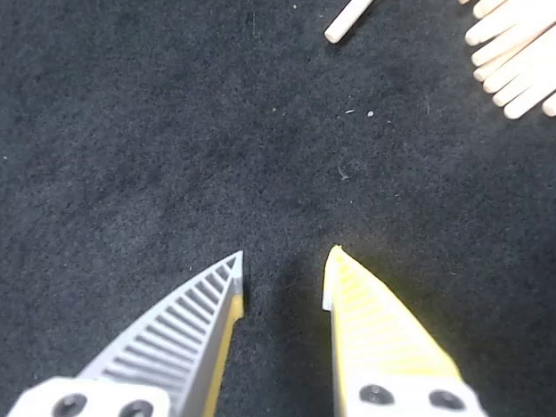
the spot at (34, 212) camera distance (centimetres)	15.5
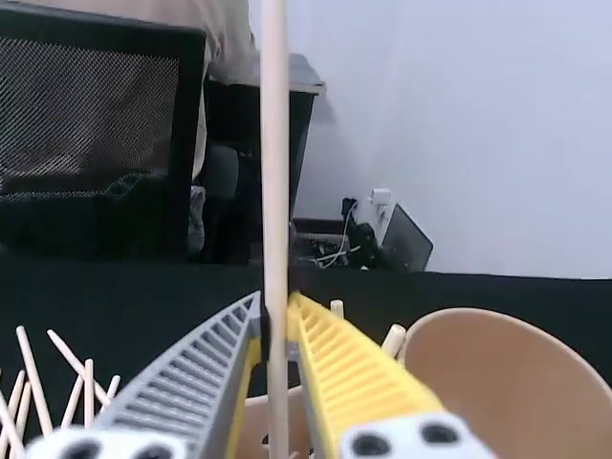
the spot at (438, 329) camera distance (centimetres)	18.8
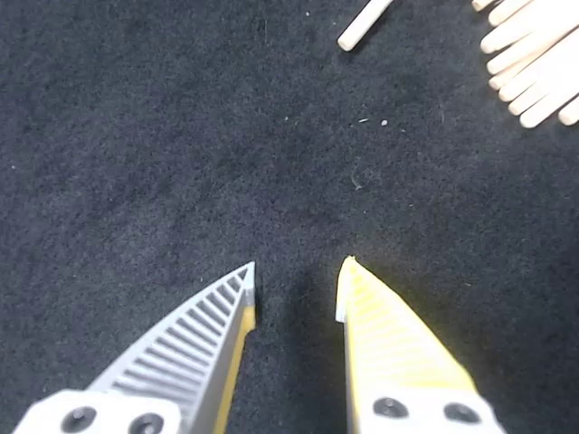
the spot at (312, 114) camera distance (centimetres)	14.7
